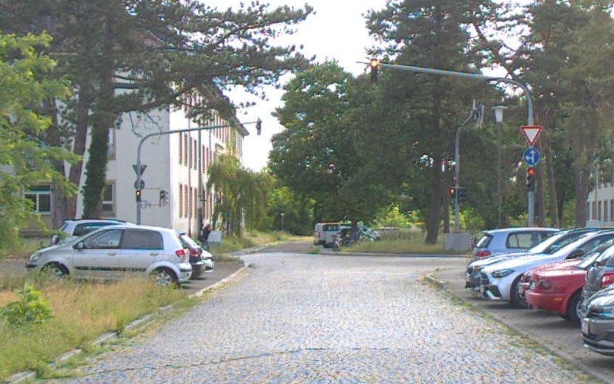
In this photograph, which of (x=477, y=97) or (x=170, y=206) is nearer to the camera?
(x=477, y=97)

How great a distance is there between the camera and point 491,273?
23.5 metres

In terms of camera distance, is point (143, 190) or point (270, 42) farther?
point (143, 190)

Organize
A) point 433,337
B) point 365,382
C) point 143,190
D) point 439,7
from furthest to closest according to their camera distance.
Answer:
point 143,190
point 439,7
point 433,337
point 365,382

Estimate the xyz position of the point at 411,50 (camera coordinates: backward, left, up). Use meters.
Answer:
(-73.52, -6.40, 8.23)

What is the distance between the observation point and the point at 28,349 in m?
13.7

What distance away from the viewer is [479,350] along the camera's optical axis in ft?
49.6

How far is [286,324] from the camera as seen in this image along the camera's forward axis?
18.5 meters

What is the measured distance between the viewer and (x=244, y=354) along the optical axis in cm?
1451

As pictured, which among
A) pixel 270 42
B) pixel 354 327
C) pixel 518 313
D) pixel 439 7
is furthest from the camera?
pixel 439 7

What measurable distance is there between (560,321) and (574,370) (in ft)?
21.5

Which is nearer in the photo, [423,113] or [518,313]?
[518,313]

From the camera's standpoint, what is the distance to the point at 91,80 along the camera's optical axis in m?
46.7

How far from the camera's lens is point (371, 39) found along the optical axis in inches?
2815

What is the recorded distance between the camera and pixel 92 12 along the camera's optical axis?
4591 cm

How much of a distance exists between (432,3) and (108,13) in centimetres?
2853

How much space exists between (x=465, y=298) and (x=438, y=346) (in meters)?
10.6

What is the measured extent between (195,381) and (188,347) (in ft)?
12.4

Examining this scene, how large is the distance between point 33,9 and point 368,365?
33.9 meters

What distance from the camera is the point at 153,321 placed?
68.3ft

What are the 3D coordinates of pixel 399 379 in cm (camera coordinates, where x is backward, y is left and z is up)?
(-1206, -93, -180)

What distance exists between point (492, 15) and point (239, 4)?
23400 millimetres

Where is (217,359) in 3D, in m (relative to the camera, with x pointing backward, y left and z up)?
(-14.22, 1.05, -1.88)
